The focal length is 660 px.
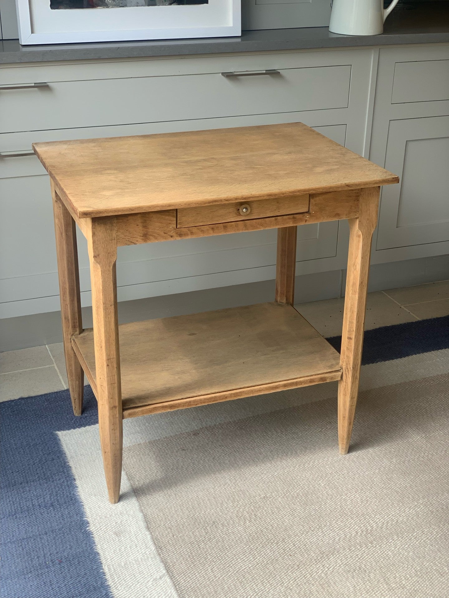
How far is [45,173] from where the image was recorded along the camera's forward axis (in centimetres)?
207

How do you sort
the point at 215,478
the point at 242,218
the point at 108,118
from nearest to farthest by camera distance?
1. the point at 242,218
2. the point at 215,478
3. the point at 108,118

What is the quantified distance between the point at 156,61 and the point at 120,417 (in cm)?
116

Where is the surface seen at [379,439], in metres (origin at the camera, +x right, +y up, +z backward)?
(0.44, -0.40, -1.85)

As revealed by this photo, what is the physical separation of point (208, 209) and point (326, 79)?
112 centimetres

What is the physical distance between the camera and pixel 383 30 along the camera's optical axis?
2398mm

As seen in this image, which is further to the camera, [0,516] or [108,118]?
[108,118]

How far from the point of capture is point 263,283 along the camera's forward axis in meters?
2.60

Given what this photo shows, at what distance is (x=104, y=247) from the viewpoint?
133cm

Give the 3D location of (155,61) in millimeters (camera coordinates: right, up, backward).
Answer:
(-215, 744, -2057)

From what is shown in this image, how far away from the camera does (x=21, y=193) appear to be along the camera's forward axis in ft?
6.78

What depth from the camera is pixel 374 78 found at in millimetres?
2320

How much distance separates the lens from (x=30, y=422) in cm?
192

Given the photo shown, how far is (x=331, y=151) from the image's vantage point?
164cm

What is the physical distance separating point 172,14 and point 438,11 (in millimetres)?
1391

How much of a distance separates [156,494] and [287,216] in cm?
76

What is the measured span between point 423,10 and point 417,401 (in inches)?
75.0

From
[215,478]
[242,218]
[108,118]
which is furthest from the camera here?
[108,118]

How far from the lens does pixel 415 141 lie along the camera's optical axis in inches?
97.7

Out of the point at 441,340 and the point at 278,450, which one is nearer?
the point at 278,450

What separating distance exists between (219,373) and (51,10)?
1.29 meters

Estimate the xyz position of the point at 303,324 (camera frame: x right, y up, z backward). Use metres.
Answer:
(0.23, -0.07, -1.90)

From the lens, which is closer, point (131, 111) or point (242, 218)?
point (242, 218)
